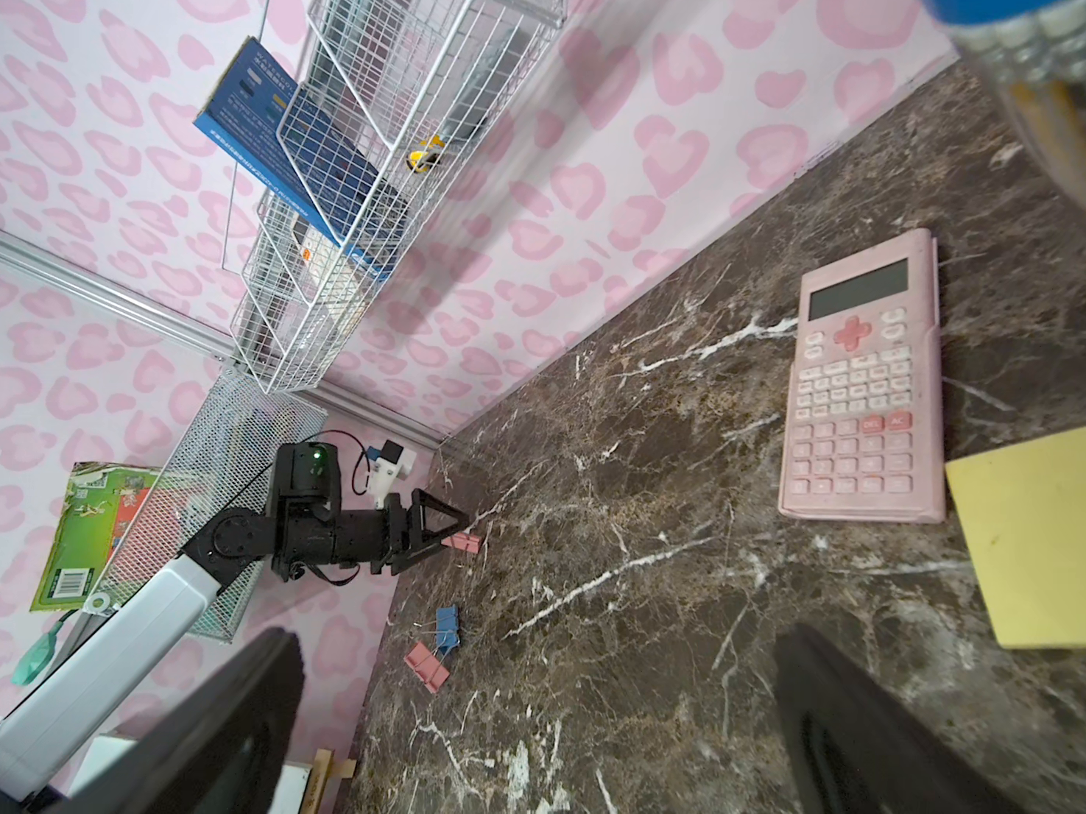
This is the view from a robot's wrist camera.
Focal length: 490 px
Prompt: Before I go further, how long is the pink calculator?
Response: 6.4 inches

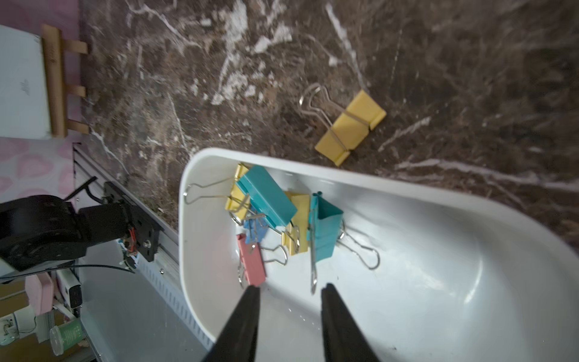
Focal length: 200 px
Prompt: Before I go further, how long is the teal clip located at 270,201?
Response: 2.0 inches

